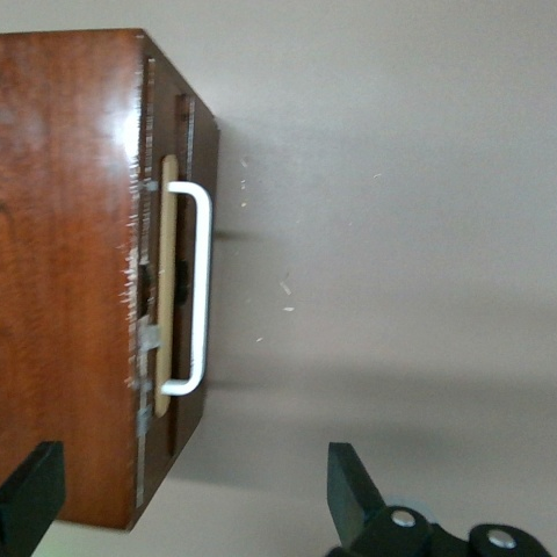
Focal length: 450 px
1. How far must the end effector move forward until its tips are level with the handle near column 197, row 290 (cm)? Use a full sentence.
The handle near column 197, row 290 lies ahead of the gripper tips, along the gripper axis, by 18.1 centimetres.
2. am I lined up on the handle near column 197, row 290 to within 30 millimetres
no
